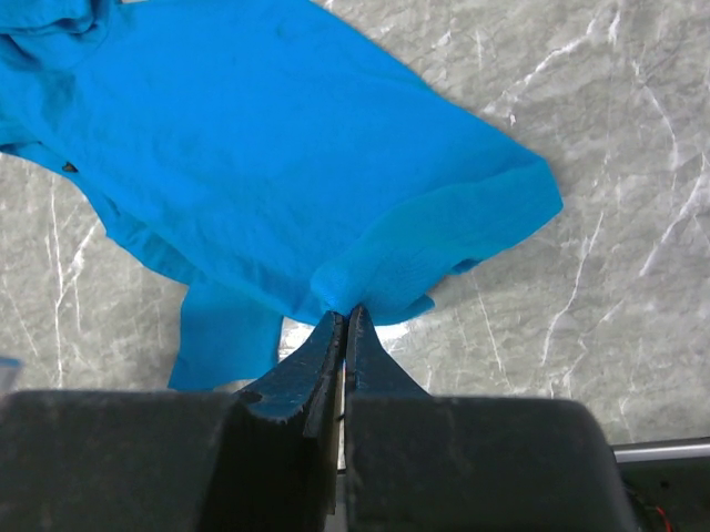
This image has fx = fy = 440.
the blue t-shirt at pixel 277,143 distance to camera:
387mm
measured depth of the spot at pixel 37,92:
411mm
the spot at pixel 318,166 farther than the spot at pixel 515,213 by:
66mm
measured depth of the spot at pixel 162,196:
420mm
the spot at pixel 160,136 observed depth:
409mm
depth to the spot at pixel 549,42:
326mm
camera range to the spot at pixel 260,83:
382mm
